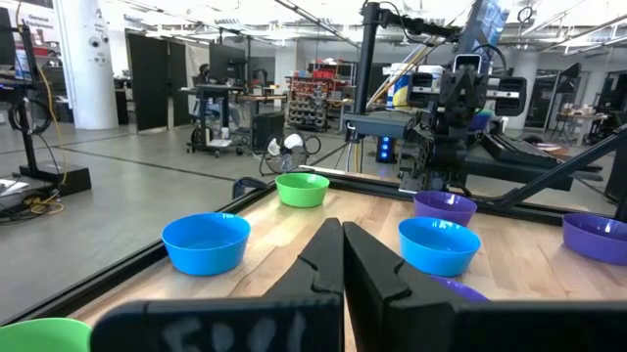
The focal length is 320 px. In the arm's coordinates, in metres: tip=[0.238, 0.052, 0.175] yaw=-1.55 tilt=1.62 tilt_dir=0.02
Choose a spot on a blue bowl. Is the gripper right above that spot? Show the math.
Blue bowl: pixel (206, 238)
Going straight down, the gripper lands: below the picture
Error right in the picture ≈ -0.144 m
Error up in the picture ≈ 0.270 m
Picture right, in the arm's axes = (cos(yaw), sin(yaw)) = (cos(-1.55), sin(-1.55)) = (0.021, -1.000)
Picture up, in the arm's axes = (-sin(yaw), cos(yaw)) = (1.000, 0.021)
Move = error right · picture right + error up · picture up = -0.144 · (0.021, -1.000) + 0.270 · (1.000, 0.021) = (0.267, 0.150) m
Target = tip + move = (0.238, 0.052) + (0.267, 0.150) = (0.505, 0.202) m
Length of the move = √(0.267² + 0.150²) = 0.306 m
Lined up (within 0.02 m)? 0.306 ≥ 0.02, so no
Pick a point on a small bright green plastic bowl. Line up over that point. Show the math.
Small bright green plastic bowl: pixel (51, 333)
Going straight down, the gripper lands: below the picture
Error right in the picture ≈ -0.221 m
Error up in the picture ≈ 0.112 m
Picture right, in the arm's axes = (cos(yaw), sin(yaw)) = (cos(-1.55), sin(-1.55)) = (0.021, -1.000)
Picture up, in the arm's axes = (-sin(yaw), cos(yaw)) = (1.000, 0.021)
Move = error right · picture right + error up · picture up = -0.221 · (0.021, -1.000) + 0.112 · (1.000, 0.021) = (0.107, 0.223) m
Target = tip + move = (0.238, 0.052) + (0.107, 0.223) = (0.345, 0.275) m
Length of the move = √(0.107² + 0.223²) = 0.247 m
Lined up before moving (within 0.02 m)? 0.247 ≥ 0.02, so no
